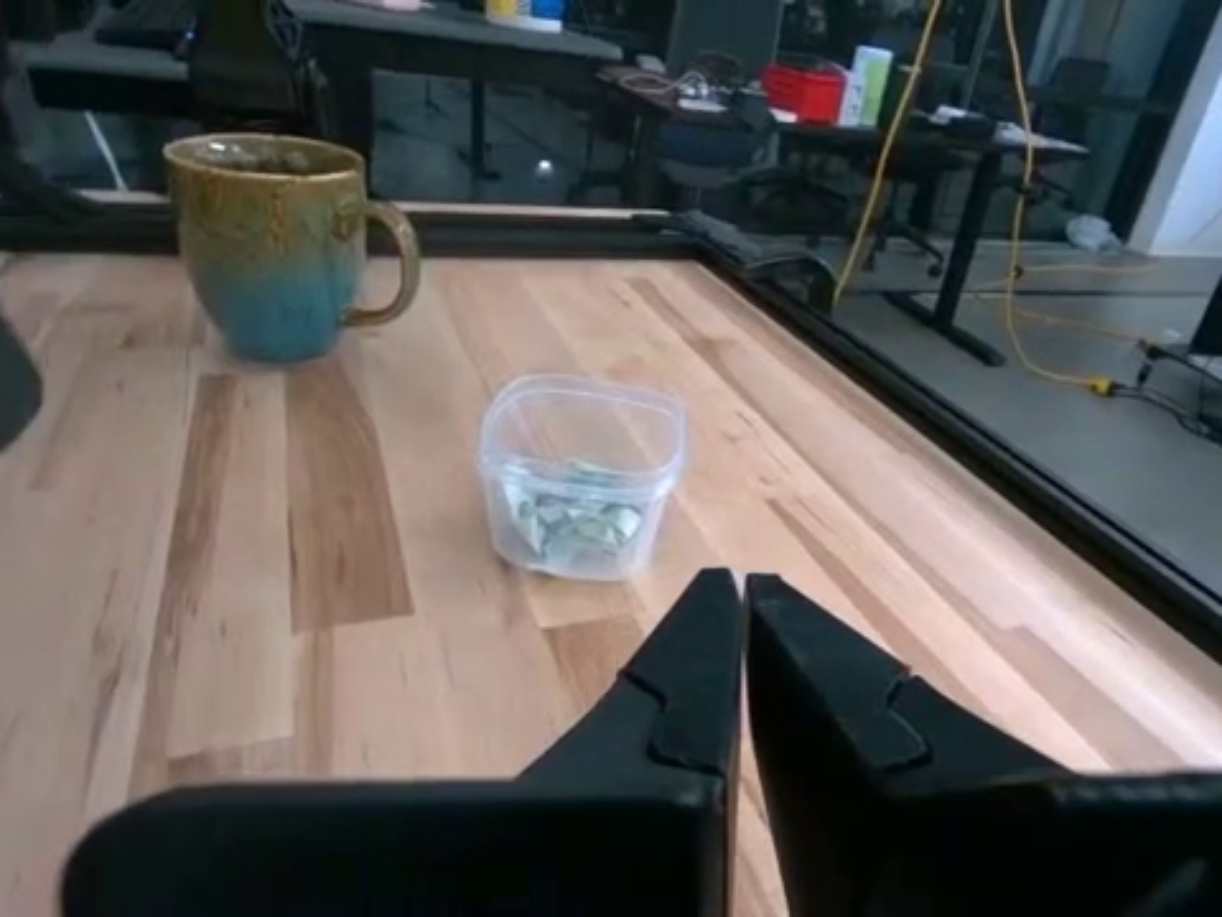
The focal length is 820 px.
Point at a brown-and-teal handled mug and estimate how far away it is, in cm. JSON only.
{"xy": [268, 192], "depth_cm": 41.5}
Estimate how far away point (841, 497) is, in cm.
43.7
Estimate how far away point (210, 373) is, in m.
0.465
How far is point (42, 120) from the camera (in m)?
1.041
